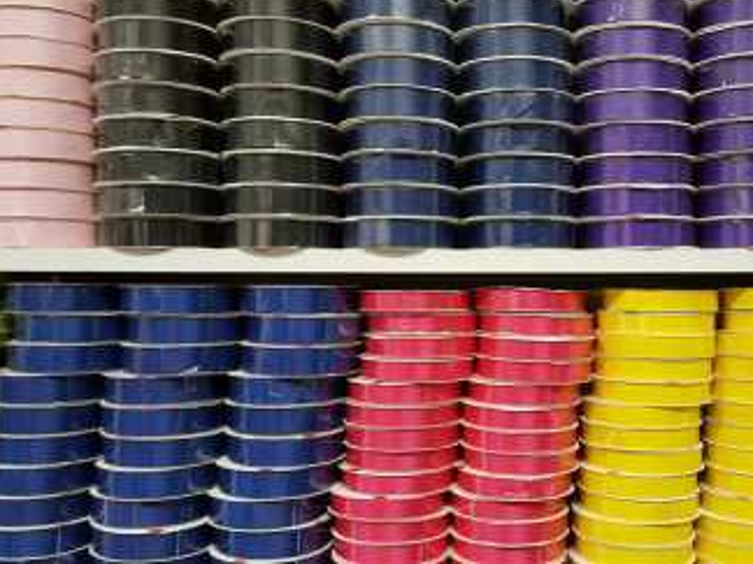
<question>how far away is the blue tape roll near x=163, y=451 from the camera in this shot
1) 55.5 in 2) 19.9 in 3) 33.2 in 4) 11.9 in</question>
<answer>2) 19.9 in</answer>
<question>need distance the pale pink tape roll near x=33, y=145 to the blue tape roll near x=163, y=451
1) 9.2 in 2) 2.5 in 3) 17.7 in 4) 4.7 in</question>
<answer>1) 9.2 in</answer>
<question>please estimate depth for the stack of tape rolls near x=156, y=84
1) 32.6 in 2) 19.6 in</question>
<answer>2) 19.6 in</answer>
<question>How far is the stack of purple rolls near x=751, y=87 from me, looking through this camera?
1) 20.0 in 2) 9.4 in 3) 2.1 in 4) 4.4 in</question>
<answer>1) 20.0 in</answer>
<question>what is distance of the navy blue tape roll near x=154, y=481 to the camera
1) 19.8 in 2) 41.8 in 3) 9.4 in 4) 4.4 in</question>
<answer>1) 19.8 in</answer>
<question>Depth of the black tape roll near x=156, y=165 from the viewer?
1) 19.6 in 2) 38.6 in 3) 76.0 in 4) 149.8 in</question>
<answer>1) 19.6 in</answer>
